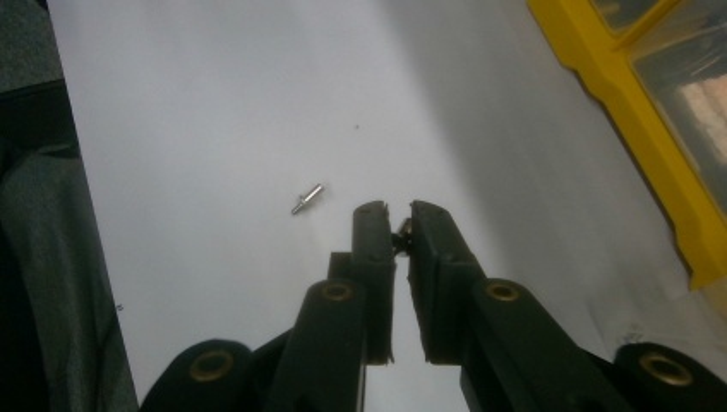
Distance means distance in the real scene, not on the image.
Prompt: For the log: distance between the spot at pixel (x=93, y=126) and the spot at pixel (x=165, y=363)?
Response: The vector from the spot at pixel (x=93, y=126) to the spot at pixel (x=165, y=363) has a length of 0.128m.

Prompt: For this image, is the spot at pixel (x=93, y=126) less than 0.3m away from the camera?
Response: Yep.

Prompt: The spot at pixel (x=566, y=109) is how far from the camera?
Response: The z-distance from the camera to the spot at pixel (x=566, y=109) is 0.215m.

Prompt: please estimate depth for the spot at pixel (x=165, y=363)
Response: The spot at pixel (x=165, y=363) lies at roughly 0.172m from the camera.

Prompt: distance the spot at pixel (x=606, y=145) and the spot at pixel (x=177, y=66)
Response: Straight-line distance, the spot at pixel (x=606, y=145) to the spot at pixel (x=177, y=66): 0.245m.

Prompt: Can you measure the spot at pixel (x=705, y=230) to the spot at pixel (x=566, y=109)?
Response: distance from the spot at pixel (x=705, y=230) to the spot at pixel (x=566, y=109) is roughly 0.090m

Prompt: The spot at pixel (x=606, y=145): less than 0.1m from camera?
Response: Nope.

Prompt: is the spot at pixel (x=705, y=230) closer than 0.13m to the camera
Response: Nope.

